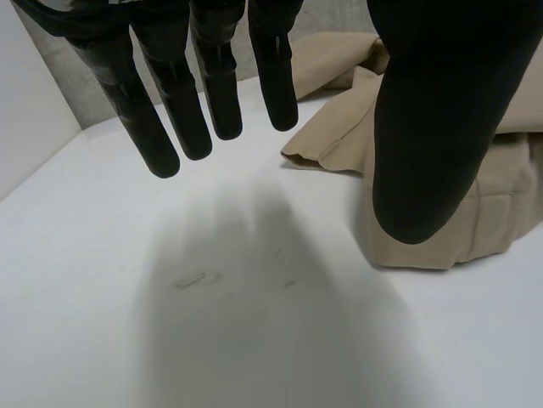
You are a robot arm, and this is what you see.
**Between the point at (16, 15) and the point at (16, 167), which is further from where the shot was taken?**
The point at (16, 15)

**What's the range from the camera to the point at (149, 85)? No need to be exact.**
Approximately 643 mm

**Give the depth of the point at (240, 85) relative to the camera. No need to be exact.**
Approximately 628 mm

